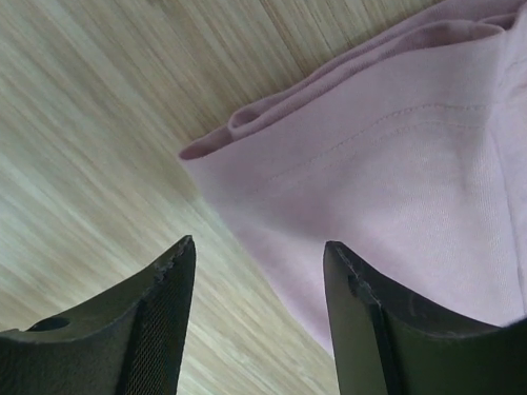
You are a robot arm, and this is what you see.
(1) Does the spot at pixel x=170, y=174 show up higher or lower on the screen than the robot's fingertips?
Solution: higher
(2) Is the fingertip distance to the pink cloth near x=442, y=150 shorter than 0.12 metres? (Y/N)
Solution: Y
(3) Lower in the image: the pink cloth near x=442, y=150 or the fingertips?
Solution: the fingertips
